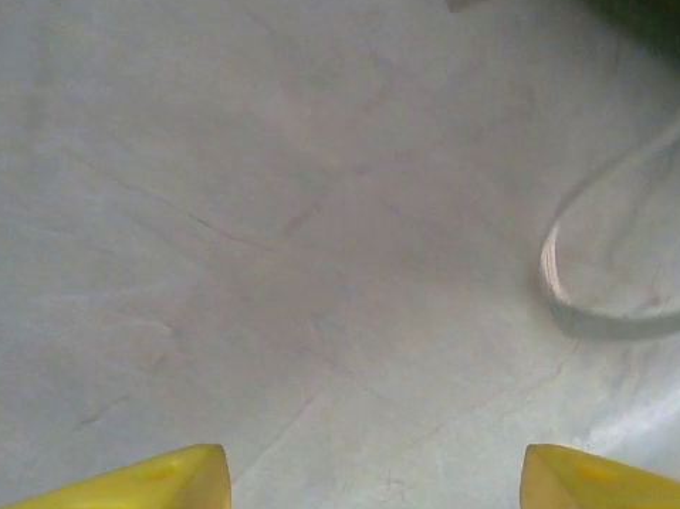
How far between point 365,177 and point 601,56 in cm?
7.7

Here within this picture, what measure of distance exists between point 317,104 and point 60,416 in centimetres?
15.3

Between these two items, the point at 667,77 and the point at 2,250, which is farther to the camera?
the point at 2,250

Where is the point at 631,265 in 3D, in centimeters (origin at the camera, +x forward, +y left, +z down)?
(16.0, -8.6, 0.3)

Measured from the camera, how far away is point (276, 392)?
0.633ft

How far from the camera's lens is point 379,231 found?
0.178 meters

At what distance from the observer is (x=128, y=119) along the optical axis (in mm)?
196

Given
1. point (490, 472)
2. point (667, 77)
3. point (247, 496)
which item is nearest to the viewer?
point (667, 77)

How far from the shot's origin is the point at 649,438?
16.3cm

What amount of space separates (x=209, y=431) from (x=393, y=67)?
0.140 meters

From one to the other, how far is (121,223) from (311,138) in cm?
7.6

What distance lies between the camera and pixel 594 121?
0.519ft

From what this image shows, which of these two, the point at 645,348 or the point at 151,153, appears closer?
the point at 645,348

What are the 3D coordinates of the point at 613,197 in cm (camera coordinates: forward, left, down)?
(15.9, -8.0, -1.7)

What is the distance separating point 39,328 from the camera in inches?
8.45

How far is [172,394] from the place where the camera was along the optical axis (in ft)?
0.667

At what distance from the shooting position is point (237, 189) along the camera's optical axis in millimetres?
188

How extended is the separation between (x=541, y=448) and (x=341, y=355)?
106 millimetres

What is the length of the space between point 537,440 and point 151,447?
0.138m

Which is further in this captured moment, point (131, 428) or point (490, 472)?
point (131, 428)

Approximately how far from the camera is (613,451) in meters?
0.166

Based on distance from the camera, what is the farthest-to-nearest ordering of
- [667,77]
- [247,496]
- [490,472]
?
[247,496]
[490,472]
[667,77]

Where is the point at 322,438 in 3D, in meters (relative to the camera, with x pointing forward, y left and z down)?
(0.190, 0.006, 0.063)
